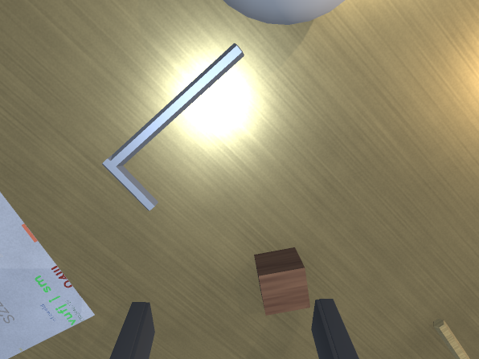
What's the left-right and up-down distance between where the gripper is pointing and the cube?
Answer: right 19 millimetres and up 15 millimetres
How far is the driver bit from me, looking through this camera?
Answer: approximately 160 millimetres
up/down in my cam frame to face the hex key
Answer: up
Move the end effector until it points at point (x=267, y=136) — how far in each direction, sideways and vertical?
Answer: right 14 millimetres and up 64 millimetres
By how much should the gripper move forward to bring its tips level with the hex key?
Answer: approximately 27 millimetres
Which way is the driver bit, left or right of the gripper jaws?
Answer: right
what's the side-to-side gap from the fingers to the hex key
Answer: left 25 millimetres
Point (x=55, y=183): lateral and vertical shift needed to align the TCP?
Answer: left 71 millimetres and up 47 millimetres
